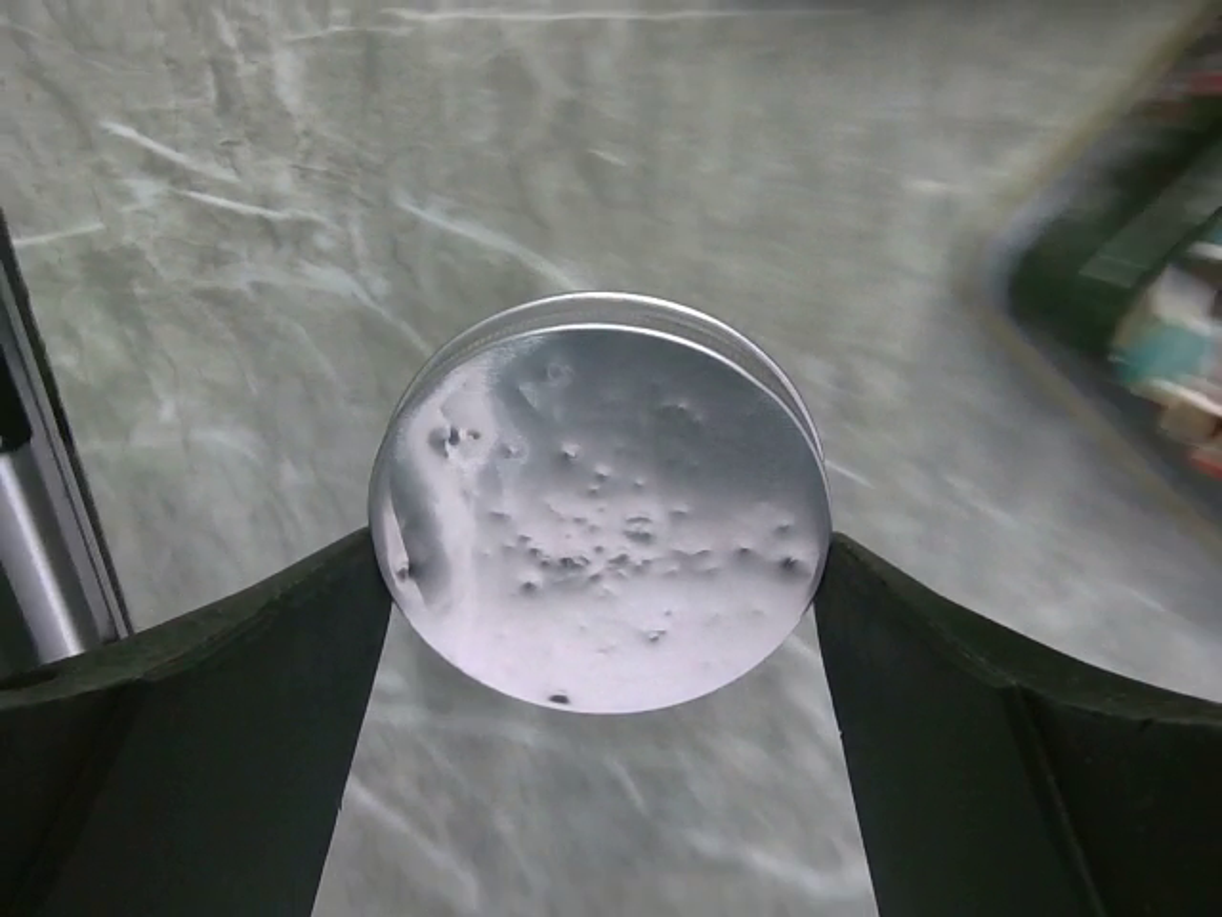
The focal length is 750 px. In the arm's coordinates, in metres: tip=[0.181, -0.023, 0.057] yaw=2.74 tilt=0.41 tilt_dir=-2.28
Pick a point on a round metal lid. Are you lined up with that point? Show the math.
Round metal lid: at (600, 516)
Where the gripper would land: (599, 547)
Gap right in the picture ≈ 0.000 m
Gap up in the picture ≈ 0.014 m
Picture right, in the arm's axes = (cos(yaw), sin(yaw)) = (cos(2.74), sin(2.74)) = (-0.920, 0.391)
Picture up, in the arm's axes = (-sin(yaw), cos(yaw)) = (-0.391, -0.920)
Move = gap right × picture right + gap up × picture up = 0.000 × (-0.920, 0.391) + 0.014 × (-0.391, -0.920) = (-0.005, -0.013) m
Target = tip + move = (0.181, -0.023) + (-0.005, -0.013) = (0.176, -0.036) m
Length of the move = √((-0.005)² + (-0.013)²) = 0.014 m
Lined up (within 0.02 m)? 0.014 < 0.02, so yes
